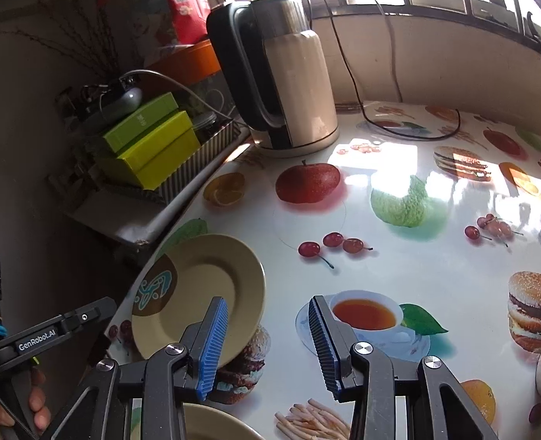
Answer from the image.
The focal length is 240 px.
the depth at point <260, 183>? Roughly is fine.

Somewhere near 13 in.

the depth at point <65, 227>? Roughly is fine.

Somewhere near 27 in.

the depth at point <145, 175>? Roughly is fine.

Somewhere near 14 in.

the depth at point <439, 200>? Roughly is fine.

Somewhere near 9 in.

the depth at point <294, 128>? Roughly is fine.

Somewhere near 12 in.

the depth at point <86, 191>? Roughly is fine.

Somewhere near 24 in.

